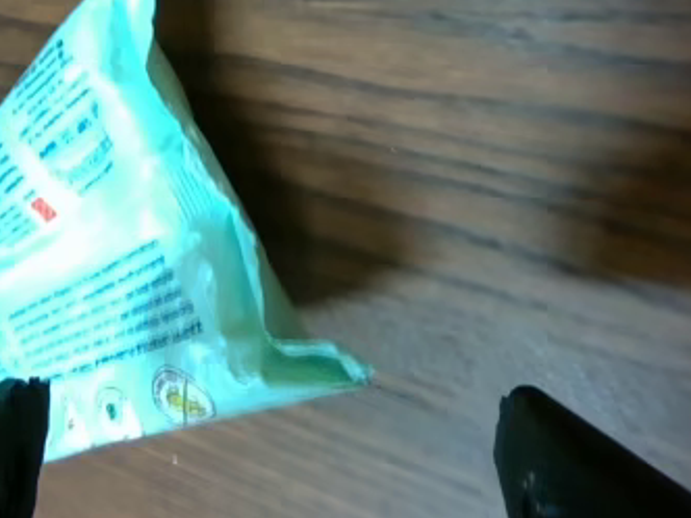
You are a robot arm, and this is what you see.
<question>how much do we shift the wrist sideways to center the fingers on the pale green plastic wipes packet
In inches, please. Use signs: + is right.</question>
<answer>-1.1</answer>
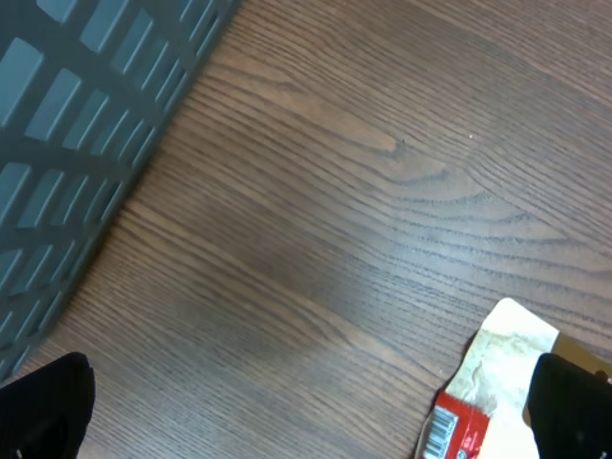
<question>how much do we shift the wrist sideways to center the fingers on the small barcode
In inches, please. Use signs: + is right.</question>
<answer>+3.6</answer>
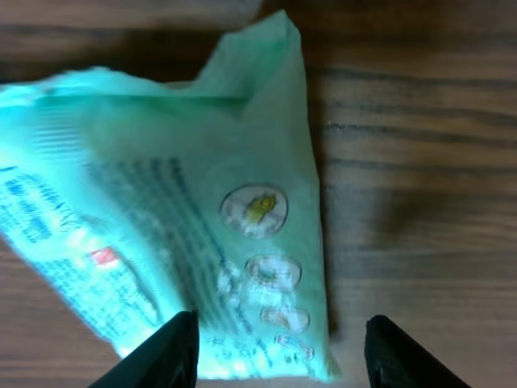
<question>how much do we shift the wrist sideways to center the fingers on the pale green plastic wipes packet
In inches, please. Use signs: + is right.</question>
<answer>-1.1</answer>
